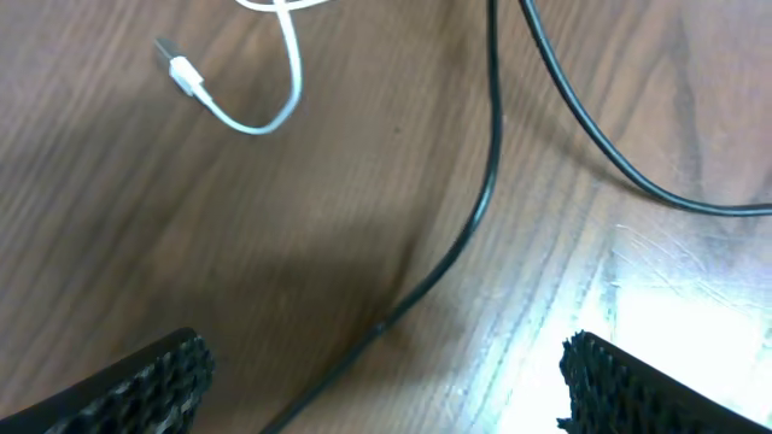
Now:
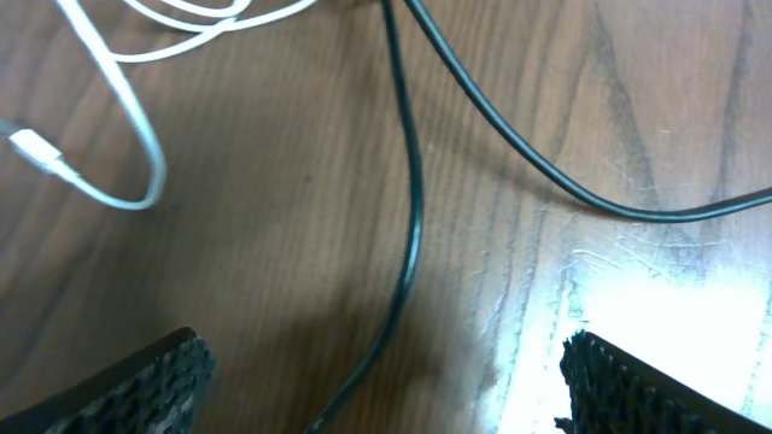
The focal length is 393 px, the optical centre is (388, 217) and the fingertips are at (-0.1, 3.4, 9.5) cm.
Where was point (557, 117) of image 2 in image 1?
[623, 107]
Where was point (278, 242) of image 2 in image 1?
[365, 178]
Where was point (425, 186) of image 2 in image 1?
[500, 151]
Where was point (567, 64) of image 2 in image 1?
[641, 61]
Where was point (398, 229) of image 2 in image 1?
[468, 184]
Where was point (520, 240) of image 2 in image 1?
[571, 209]
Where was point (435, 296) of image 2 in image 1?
[490, 244]
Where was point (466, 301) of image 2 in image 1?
[515, 252]
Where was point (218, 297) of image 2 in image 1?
[313, 214]
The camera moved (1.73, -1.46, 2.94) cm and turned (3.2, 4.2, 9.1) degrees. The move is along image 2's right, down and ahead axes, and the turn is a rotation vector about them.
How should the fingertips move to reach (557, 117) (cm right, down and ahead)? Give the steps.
Same point in image 1: (623, 107)
Lens distortion: small
With the camera's turn undone = (623, 107) rotated by (-3.2, -4.2, -9.1) degrees = (565, 102)
Disparity in y = 102 - 117 = -15 px
Pixels from centre = 102 - 217 = -115 px
Depth = (focal length · move down - pixels from centre · move ahead) / disparity = (393 · (-1.46) - (-115) · 2.94) / (-15) = (-573.78 - (-338.1)) / (-15) = -235.68 / (-15) = 15.7 cm
Right of the camera = (x - centre x) · depth / focal length = (557 - 388) · 15.7 / 393 = 6.8 cm
Down from the camera = (y - centre y) · depth / focal length = (117 - 217) · 15.7 / 393 = -4.0 cm
Offset = (right, down, depth) - fingertips = (6.8, -4.0, 15.7) - (-0.1, 3.4, 9.5) = (6.9, -7.4, 6.2) cm
Would closing now pinch that exact spot? no
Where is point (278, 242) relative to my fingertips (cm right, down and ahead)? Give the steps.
Same point in image 1: (365, 178)
Lens distortion: small
With the camera's turn undone = (365, 178) rotated by (-3.2, -4.2, -9.1) degrees = (332, 206)
Disparity in x = 332 - 278 = 54 px
Pixels from centre = 332 - 388 = -56 px
Depth = (focal length · move right - pixels from centre · move ahead) / disparity = (393 · 1.73 - (-56) · 2.94) / 54 = (679.89 - (-164.64)) / 54 = 844.53 / 54 = 15.6 cm
Right of the camera = (x - centre x) · depth / focal length = (278 - 388) · 15.6 / 393 = -4.4 cm
Down from the camera = (y - centre y) · depth / focal length = (242 - 217) · 15.6 / 393 = 1.0 cm
Offset = (right, down, depth) - fingertips = (-4.4, 1.0, 15.6) - (-0.1, 3.4, 9.5) = (-4.3, -2.4, 6.1) cm
Would closing now pinch that exact spot? no
